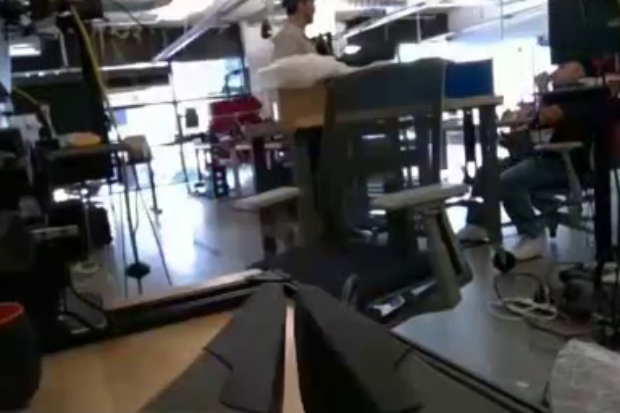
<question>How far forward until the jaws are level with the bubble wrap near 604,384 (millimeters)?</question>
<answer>97 millimeters in the pointing direction.</answer>
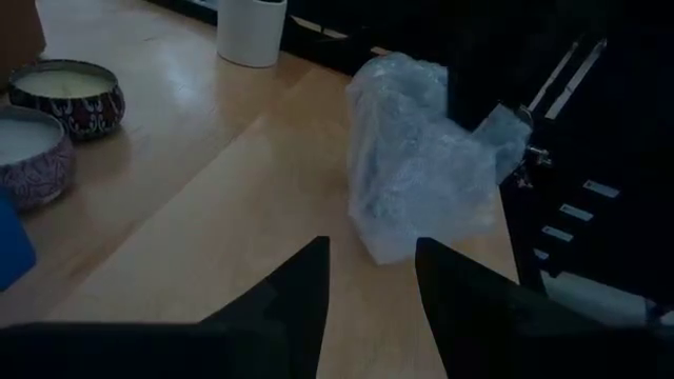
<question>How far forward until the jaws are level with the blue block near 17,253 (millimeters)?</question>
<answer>39 millimeters in the pointing direction.</answer>
